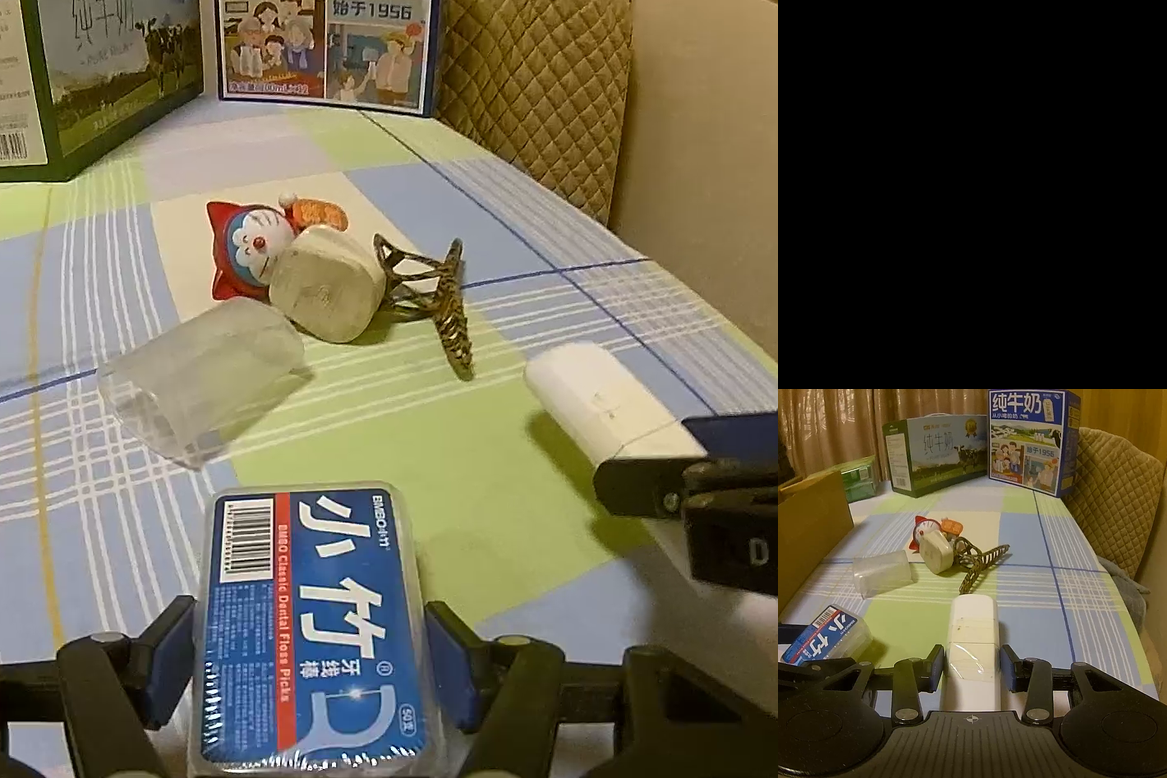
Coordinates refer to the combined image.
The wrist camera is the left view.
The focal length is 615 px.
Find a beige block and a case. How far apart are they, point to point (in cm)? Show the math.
Beige block: at (326, 295), depth ≈ 27.0 cm
Case: at (600, 405), depth ≈ 19.6 cm
Difference in the image plane ≈ 11.0 cm
Depth difference = 27.0 - 19.6 = 7.4 cm
Straight-line distance = sqrt(difference in the image plane^2 + depth difference^2) = sqrt(11.0^2 + 7.4^2) = 13.3 cm
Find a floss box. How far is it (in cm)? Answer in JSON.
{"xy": [308, 623], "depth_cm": 13.5}
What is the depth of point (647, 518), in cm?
16.5
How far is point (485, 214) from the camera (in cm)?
38.3
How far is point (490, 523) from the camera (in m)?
0.214
